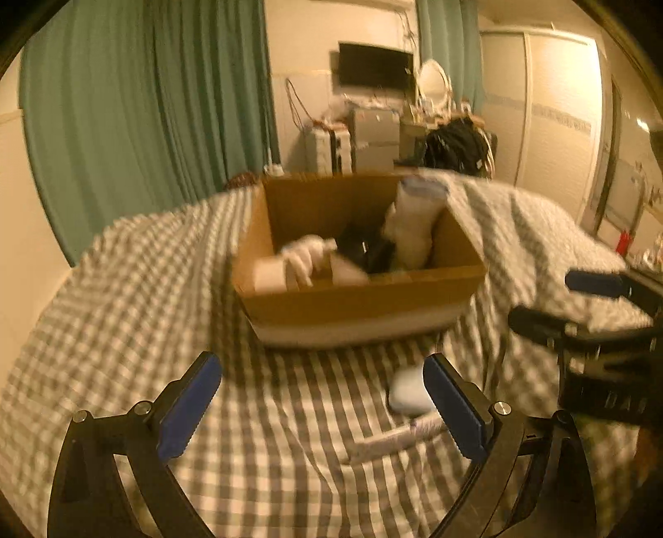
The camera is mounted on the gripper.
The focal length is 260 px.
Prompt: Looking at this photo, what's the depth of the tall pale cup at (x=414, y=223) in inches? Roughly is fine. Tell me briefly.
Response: Maybe 11 inches.

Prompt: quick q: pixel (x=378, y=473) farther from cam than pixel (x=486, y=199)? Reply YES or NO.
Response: NO

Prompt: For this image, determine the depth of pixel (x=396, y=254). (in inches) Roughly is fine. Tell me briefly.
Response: Roughly 12 inches from the viewpoint.

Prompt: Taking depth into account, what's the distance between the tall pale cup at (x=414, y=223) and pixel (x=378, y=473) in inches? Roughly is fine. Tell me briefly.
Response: Roughly 10 inches in a straight line.

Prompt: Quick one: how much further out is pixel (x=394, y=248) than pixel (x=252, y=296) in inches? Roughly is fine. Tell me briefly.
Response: Approximately 5 inches.

